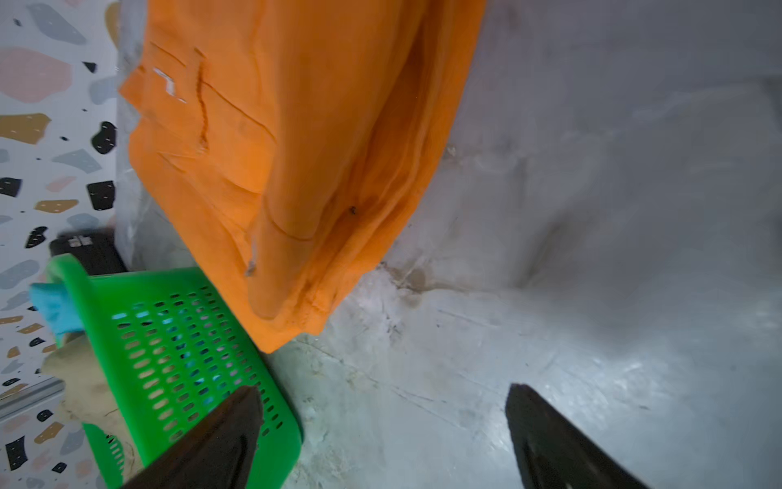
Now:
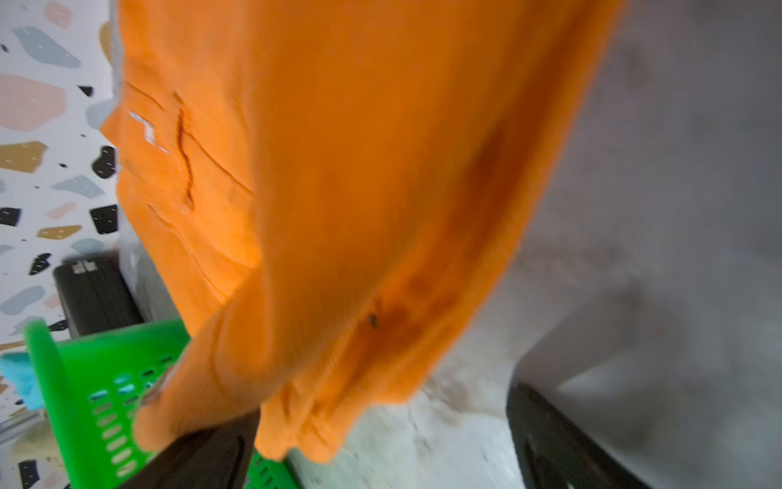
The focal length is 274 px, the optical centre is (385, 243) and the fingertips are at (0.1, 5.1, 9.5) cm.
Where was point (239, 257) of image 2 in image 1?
[248, 184]
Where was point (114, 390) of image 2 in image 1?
[135, 319]
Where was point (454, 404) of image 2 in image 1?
[415, 288]
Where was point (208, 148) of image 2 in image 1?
[223, 92]
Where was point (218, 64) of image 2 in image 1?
[238, 16]
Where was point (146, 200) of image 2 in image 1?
[161, 151]
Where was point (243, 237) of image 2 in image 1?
[251, 164]
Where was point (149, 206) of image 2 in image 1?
[163, 156]
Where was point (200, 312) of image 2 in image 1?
[209, 243]
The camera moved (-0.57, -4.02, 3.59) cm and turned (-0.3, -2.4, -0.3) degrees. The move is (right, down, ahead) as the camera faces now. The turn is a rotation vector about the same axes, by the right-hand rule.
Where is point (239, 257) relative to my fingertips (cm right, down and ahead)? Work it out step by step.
Same point in image 1: (248, 184)
Lens distortion: small, but non-square pixels can throw off triangulation
Depth by eye ≈ 12.9 cm
Right of the camera = (x - centre x) · depth / focal length = (239 - 385) · 12.9 / 274 = -6.9 cm
Down from the camera = (y - centre y) · depth / focal length = (257 - 243) · 12.9 / 274 = 0.7 cm
Offset = (right, down, depth) - fingertips = (-6.9, 0.7, 12.9) - (0.1, 5.1, 9.5) = (-7.0, -4.4, 3.4) cm
Would the fingertips close on that exact spot? no
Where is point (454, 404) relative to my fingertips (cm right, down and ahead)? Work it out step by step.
Same point in image 1: (415, 288)
Lens distortion: small
With the camera's turn undone = (415, 288) rotated by (0.3, 2.4, 0.3) degrees = (426, 287)
Shift in y = 287 - 404 = -117 px
Pixels from centre = 287 - 243 = 44 px
Depth = (focal length · move down - pixels from centre · move ahead) / shift = (274 · (-4.02) - 44 · 3.59) / (-117) = (-1101.48 - 157.96) / (-117) = -1259.44 / (-117) = 10.8 cm
Right of the camera ≈ 2.7 cm
Down from the camera ≈ 5.9 cm
Offset = (right, down, depth) - fingertips = (2.7, 5.9, 10.8) - (0.1, 5.1, 9.5) = (2.6, 0.8, 1.3) cm
Would the fingertips close on that exact spot? maybe
